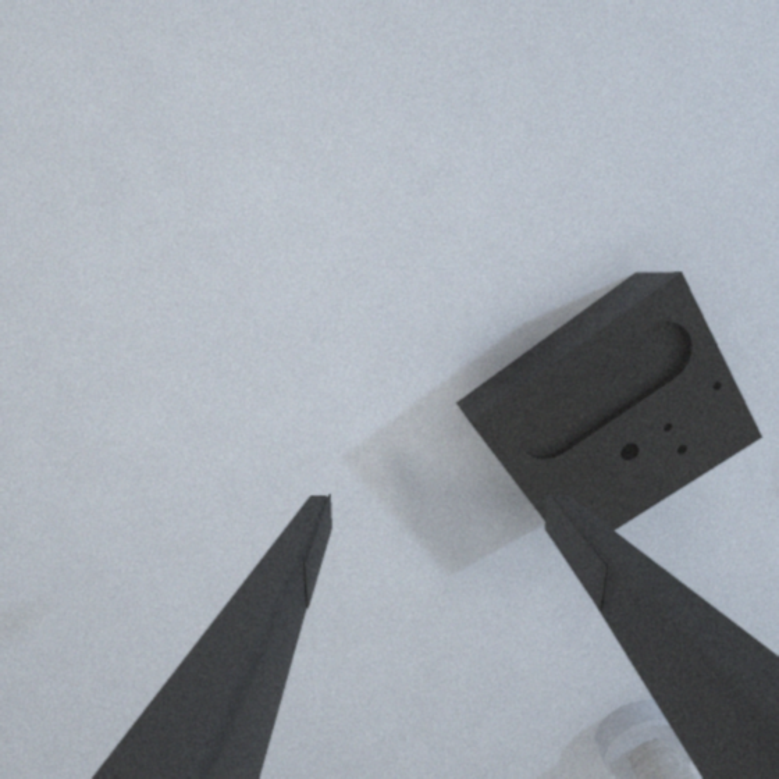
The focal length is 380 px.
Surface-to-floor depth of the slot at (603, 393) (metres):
0.005
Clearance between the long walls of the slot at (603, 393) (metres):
0.038
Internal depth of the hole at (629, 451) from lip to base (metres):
0.009
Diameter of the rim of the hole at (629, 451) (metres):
0.012
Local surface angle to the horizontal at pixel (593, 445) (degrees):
0
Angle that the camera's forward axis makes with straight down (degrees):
17
